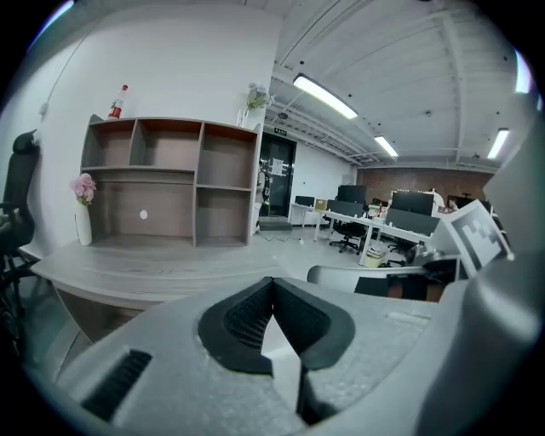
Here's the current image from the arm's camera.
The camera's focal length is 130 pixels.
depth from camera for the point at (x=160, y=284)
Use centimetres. It's 26.6 cm away.
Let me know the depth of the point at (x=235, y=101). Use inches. 21.7 in or so.
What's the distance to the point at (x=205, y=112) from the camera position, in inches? It's roughly 20.1 in from the lens.
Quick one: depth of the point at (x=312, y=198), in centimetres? It's roughly 285.3 cm from the lens.
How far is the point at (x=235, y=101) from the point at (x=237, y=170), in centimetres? roughly 39.9 cm
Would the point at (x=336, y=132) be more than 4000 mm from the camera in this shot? nope
